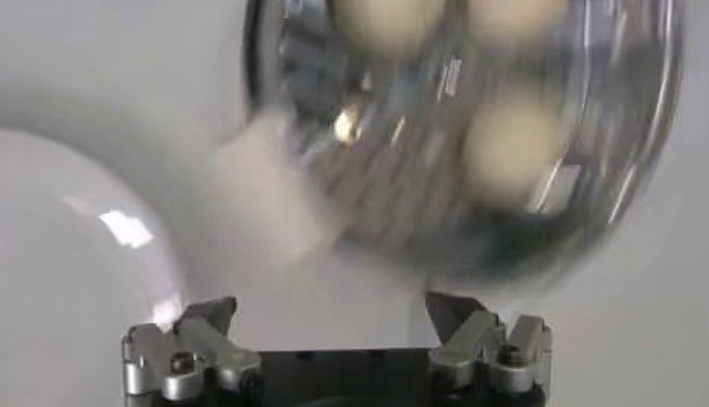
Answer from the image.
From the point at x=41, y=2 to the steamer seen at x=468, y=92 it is 0.348 meters.
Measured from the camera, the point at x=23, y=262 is 0.403 meters away.
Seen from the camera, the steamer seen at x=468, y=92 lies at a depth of 0.386 meters.
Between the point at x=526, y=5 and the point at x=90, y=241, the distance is 0.401 meters.
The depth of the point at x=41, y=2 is 0.388 meters.
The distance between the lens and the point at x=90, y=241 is 0.421 meters.
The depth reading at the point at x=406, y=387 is 0.147 meters.
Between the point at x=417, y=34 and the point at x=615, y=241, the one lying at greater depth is the point at x=615, y=241.
